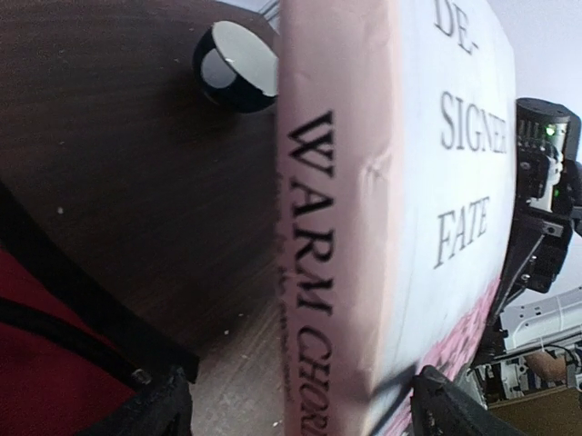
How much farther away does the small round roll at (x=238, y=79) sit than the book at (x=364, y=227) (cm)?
20.9 centimeters
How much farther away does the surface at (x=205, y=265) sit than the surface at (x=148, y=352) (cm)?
6.3 centimeters
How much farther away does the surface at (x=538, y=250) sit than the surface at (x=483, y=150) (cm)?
9.8 centimeters
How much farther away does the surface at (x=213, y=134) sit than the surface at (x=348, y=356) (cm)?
23.3 centimeters
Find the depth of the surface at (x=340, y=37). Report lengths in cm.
5.2 centimeters
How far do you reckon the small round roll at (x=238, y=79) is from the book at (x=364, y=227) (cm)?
26.2 centimeters
